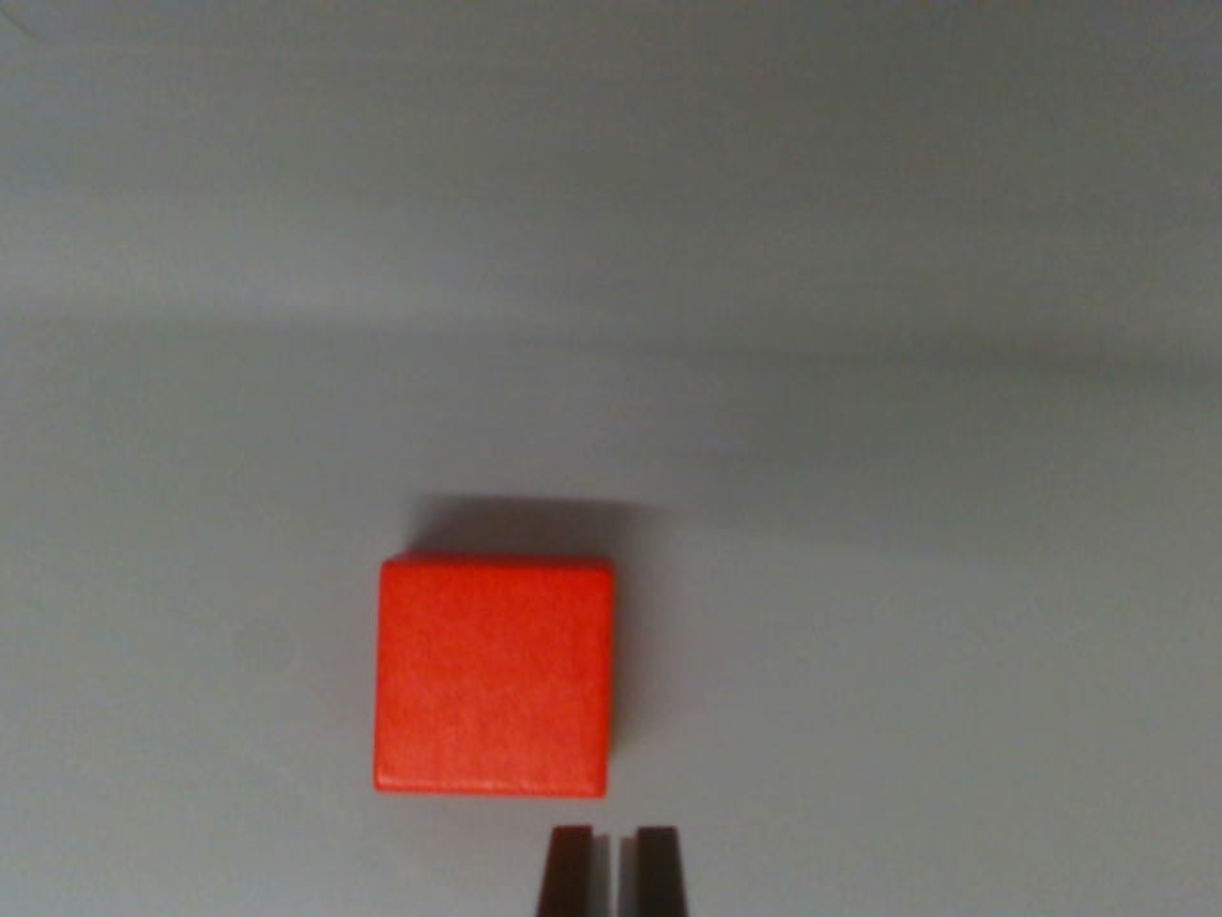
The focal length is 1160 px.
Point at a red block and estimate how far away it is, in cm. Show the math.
Position in the image: (493, 644)
Opposite edges: (489, 794), (498, 559)
Apparent span = √((498 − 489)² + (794 − 559)²) = 235 px
True span ≈ 4.5 cm
Depth = focal length × true span / apparent span = 1160 × 4.5 / 235 = 22.2 cm
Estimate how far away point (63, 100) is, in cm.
24.4
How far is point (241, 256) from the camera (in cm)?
24.5
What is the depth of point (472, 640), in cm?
22.5
